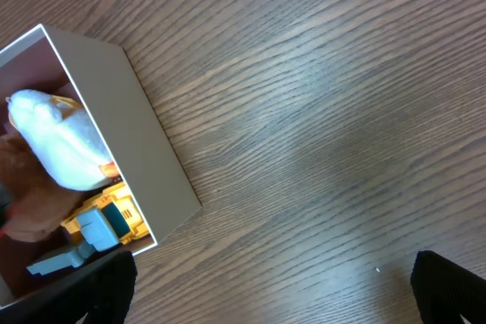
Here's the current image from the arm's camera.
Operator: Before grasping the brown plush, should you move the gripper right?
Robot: Nope
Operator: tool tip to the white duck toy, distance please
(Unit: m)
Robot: Approximately 0.265 m
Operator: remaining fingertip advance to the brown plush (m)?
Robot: Approximately 0.161 m
